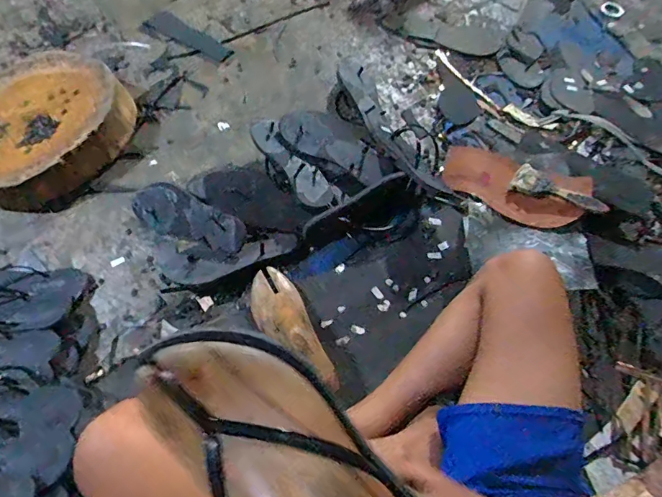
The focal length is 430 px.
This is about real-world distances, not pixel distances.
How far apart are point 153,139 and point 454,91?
667 mm

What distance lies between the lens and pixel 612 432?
64.2cm

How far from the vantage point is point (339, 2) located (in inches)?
46.33

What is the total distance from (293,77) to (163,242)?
49.0cm

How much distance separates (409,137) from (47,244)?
73.1 centimetres

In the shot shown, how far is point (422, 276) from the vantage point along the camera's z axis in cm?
76.5

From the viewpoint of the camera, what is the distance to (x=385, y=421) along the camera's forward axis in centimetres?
59.9

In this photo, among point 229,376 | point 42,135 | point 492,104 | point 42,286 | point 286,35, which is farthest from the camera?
point 286,35

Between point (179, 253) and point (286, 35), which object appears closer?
point (179, 253)

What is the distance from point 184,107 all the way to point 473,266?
0.707 meters

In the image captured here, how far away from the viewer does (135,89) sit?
100.9cm

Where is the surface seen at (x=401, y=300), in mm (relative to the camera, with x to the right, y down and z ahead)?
(121, 89, 748)

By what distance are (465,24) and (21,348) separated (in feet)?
3.855

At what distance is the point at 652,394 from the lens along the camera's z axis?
66.1cm

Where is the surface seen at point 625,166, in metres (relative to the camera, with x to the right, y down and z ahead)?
(0.585, -0.162, 0.861)

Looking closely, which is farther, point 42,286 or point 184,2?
point 184,2

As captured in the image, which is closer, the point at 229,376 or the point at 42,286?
the point at 229,376

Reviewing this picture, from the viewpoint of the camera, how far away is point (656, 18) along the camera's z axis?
1001mm

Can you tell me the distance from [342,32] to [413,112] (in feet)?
1.059

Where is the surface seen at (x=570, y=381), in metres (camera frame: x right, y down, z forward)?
(0.373, 0.206, 0.674)

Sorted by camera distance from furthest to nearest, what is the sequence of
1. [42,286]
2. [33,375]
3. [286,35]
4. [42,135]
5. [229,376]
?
[286,35] > [42,135] > [42,286] > [33,375] > [229,376]

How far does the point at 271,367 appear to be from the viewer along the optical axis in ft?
0.880

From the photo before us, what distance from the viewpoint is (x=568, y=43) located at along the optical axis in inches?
40.56
